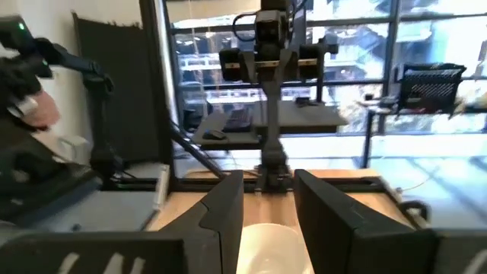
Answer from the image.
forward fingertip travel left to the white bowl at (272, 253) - 26 centimeters
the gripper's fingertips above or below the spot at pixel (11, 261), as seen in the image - Above
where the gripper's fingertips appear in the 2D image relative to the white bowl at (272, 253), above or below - Above
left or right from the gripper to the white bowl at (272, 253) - Right
